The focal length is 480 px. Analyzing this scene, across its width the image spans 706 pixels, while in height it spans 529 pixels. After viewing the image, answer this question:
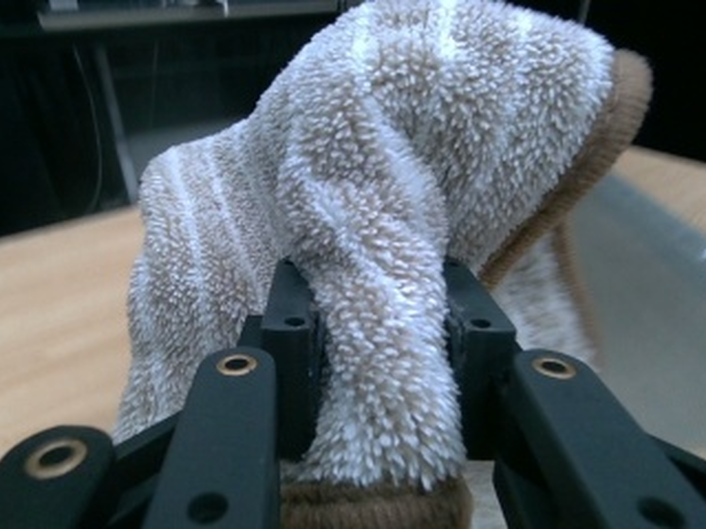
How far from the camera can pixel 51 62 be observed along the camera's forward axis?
1.324 meters

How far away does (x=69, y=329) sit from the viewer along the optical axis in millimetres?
288

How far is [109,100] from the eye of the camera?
1399mm

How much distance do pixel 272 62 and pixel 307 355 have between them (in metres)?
1.929

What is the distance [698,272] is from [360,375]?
1.198 feet

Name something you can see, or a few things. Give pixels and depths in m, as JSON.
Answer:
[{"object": "cloth", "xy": [404, 166], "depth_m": 0.096}]

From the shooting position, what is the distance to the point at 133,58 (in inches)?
60.31

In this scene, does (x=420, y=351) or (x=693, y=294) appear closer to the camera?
(x=420, y=351)

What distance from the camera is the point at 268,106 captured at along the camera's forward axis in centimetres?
12.2

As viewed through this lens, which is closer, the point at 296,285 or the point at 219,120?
the point at 296,285

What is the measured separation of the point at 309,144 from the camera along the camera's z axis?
96 mm

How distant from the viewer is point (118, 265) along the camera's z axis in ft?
1.165

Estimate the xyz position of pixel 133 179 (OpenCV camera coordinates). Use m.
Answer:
(-0.722, -0.279, 1.527)

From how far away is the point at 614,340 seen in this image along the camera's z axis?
0.289 metres

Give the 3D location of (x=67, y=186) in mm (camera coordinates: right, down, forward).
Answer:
(-900, -247, 1446)

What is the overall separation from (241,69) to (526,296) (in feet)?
6.275

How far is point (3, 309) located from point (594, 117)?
35.5cm

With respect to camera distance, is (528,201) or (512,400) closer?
(512,400)
